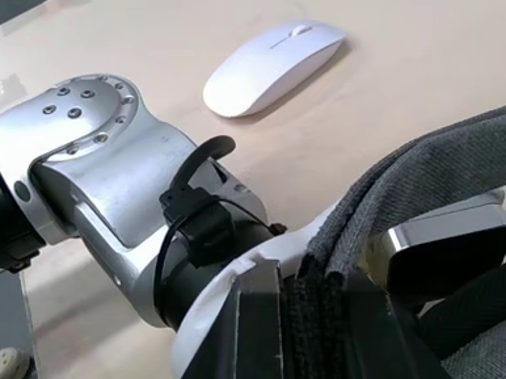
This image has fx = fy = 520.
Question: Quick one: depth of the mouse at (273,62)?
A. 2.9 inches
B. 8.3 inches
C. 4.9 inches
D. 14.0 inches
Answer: D

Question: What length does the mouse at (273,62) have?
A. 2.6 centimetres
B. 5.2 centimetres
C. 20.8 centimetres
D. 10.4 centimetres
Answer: D

